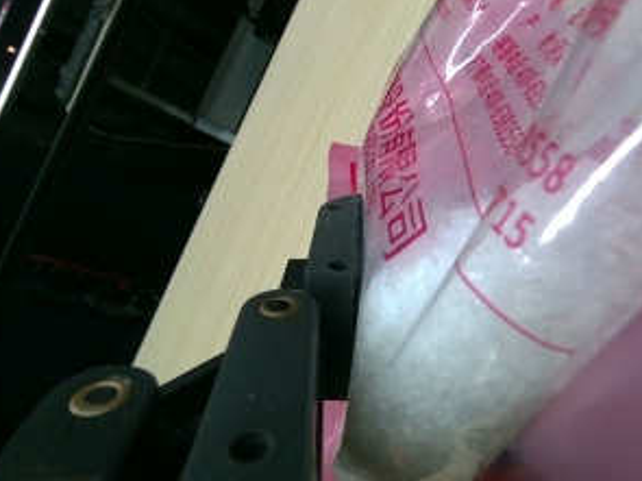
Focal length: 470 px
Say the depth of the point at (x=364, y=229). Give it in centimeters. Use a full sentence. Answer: The point at (x=364, y=229) lies at roughly 9.8 centimeters from the camera.
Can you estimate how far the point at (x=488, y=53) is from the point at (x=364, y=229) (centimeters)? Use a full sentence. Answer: The direct distance between the point at (x=364, y=229) and the point at (x=488, y=53) works out to 4.7 centimeters.
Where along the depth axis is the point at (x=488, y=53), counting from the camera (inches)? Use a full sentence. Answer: The estimated depth of the point at (x=488, y=53) from the camera is 3.9 inches.
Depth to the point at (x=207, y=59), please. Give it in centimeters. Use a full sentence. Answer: From the viewpoint of this photo, the point at (x=207, y=59) is 161.1 centimeters away.
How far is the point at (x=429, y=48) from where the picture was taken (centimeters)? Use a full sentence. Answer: The point at (x=429, y=48) appears at a camera distance of 11.7 centimeters.
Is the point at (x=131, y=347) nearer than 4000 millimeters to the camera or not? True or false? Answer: true
